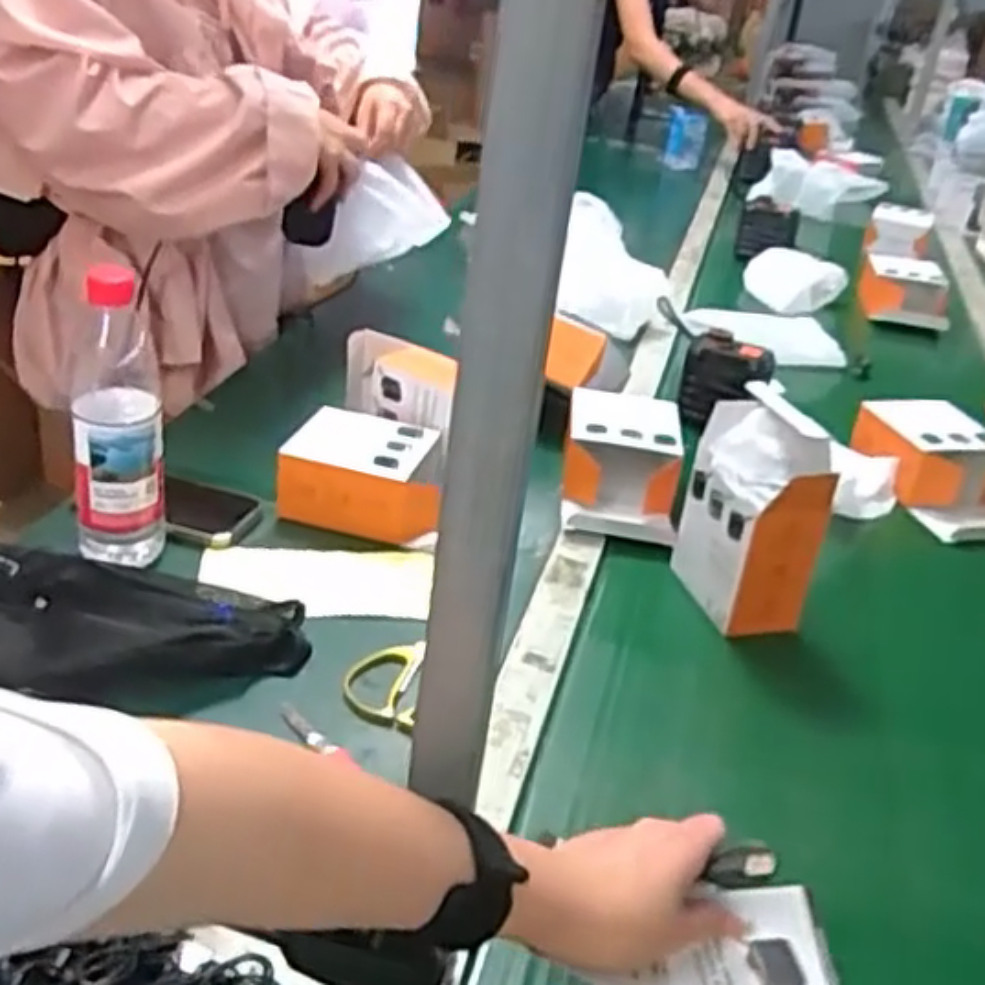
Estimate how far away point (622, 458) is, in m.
0.94
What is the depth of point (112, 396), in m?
0.75
